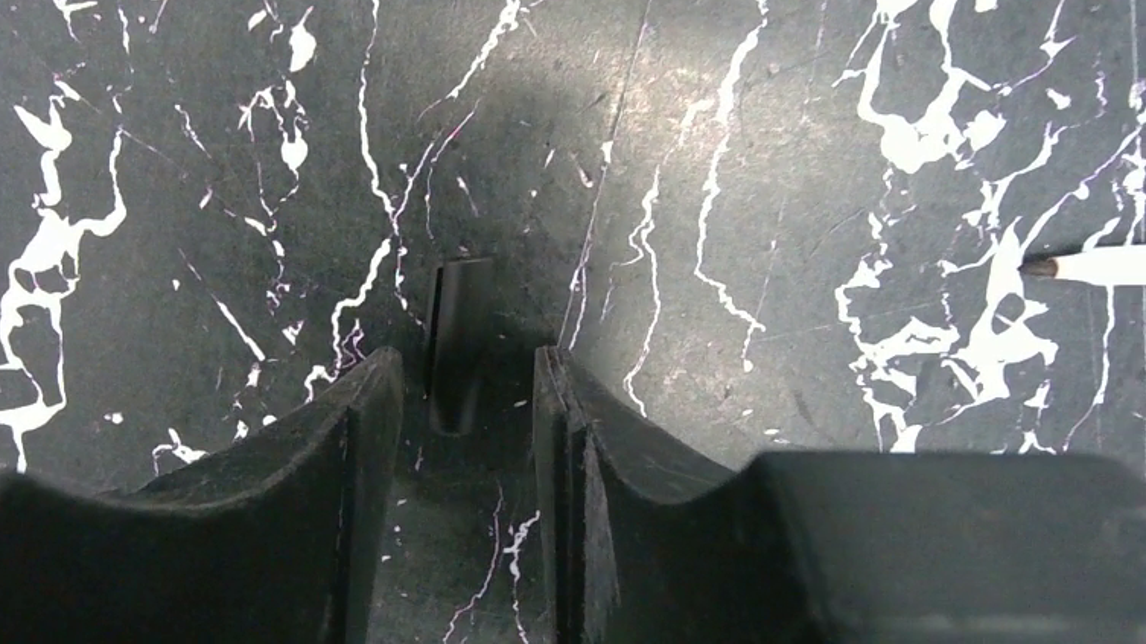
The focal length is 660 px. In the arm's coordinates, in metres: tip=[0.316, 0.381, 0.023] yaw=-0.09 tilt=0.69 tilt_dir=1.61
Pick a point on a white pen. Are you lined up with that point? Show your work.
White pen: at (1108, 264)
Spot straight below the gripper: (468, 355)
Gap right in the image ≈ 0.137 m
Gap up in the image ≈ 0.024 m
Image right, in the arm's axes = (cos(yaw), sin(yaw)) = (cos(-0.09), sin(-0.09)) = (0.996, -0.090)
Image up, in the arm's axes = (-sin(yaw), cos(yaw)) = (0.090, 0.996)
Move = gap right · image right + gap up · image up = 0.137 · (0.996, -0.090) + 0.024 · (0.090, 0.996) = (0.139, 0.012) m
Target = tip + move = (0.316, 0.381) + (0.139, 0.012) = (0.455, 0.393) m
Length of the move = √(0.139² + 0.012²) = 0.140 m
Lined up (within 0.02 m)? 0.140 ≥ 0.02, so no
